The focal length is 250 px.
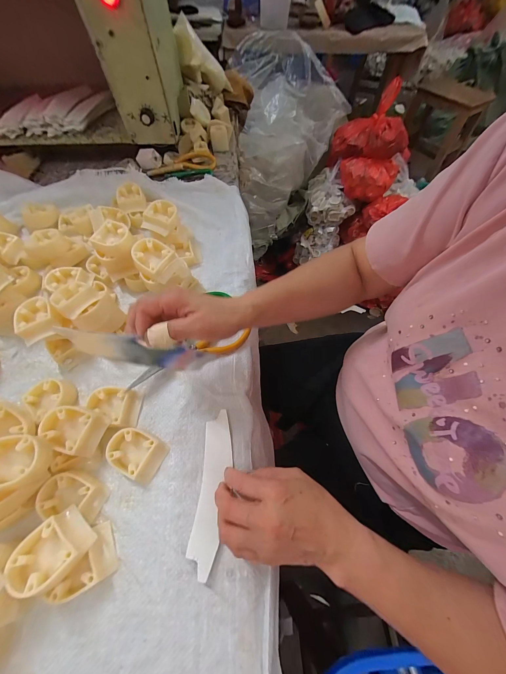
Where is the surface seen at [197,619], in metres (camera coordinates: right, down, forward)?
(-0.051, 0.260, 0.232)

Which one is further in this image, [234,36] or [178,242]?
[234,36]

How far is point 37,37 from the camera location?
1.982ft

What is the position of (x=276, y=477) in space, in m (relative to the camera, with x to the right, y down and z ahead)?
(0.024, 0.143, 0.259)

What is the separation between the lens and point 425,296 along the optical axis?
0.24 m

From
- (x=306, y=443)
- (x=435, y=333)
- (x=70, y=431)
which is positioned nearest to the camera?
(x=435, y=333)

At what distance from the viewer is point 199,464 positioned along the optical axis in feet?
0.97

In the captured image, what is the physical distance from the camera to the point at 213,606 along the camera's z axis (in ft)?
0.78

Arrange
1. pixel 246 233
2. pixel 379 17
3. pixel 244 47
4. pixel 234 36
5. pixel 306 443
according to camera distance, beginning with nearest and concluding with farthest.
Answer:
1. pixel 306 443
2. pixel 246 233
3. pixel 244 47
4. pixel 234 36
5. pixel 379 17

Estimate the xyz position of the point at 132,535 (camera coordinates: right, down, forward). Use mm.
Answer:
(-125, 207, 264)

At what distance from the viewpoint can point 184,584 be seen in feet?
0.81

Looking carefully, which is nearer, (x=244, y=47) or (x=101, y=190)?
(x=101, y=190)

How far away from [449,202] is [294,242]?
111.3cm

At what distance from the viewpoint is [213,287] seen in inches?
16.52

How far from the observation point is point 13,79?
28.19 inches

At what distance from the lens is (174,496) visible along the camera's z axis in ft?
0.92

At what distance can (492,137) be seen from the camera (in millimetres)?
194

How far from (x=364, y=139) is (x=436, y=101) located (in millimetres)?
763

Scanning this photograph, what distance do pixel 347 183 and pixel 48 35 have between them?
0.98m

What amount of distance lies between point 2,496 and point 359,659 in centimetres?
41.9

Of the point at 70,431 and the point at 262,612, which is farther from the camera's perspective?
the point at 70,431

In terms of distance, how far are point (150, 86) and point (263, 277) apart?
36.16 inches

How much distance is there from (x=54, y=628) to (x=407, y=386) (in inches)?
15.79
